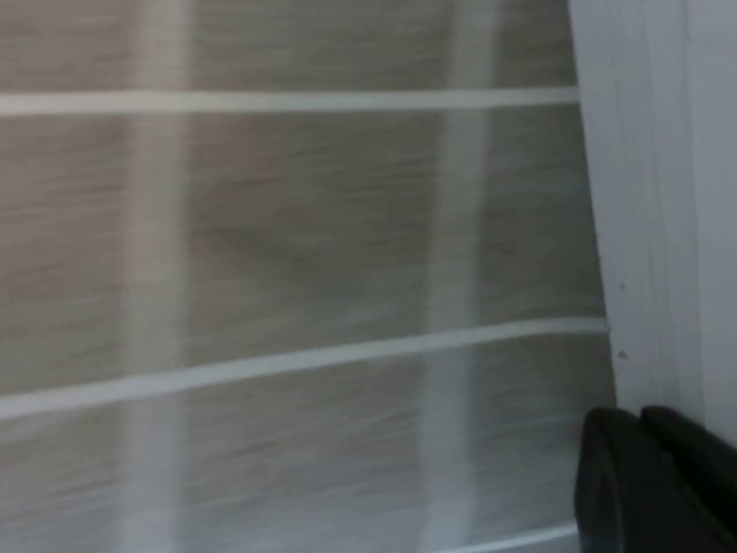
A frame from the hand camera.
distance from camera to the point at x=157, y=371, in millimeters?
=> approx. 119 millimeters
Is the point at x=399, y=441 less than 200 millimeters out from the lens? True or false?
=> true
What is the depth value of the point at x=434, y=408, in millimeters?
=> approx. 136 millimeters
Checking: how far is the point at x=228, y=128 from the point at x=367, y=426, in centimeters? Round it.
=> approx. 6 centimeters
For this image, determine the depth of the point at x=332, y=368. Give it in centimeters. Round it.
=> approx. 13 centimeters
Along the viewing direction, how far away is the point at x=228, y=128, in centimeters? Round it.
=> approx. 12 centimeters
